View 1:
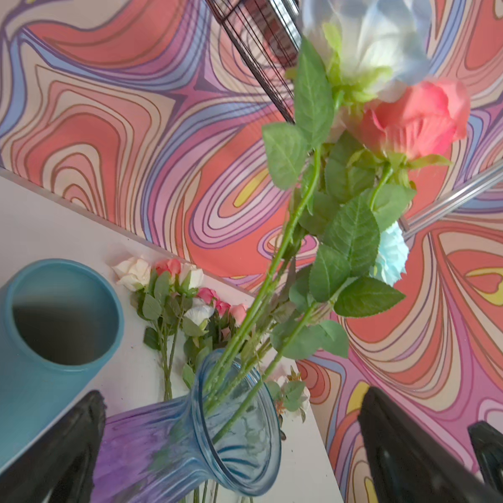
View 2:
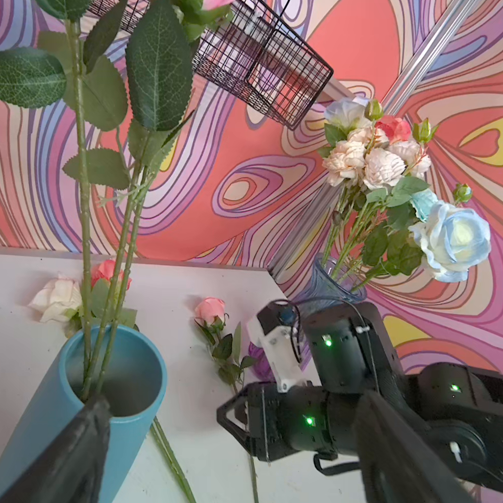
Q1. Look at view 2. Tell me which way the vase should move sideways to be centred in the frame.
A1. right

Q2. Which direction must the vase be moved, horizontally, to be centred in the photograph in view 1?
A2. right

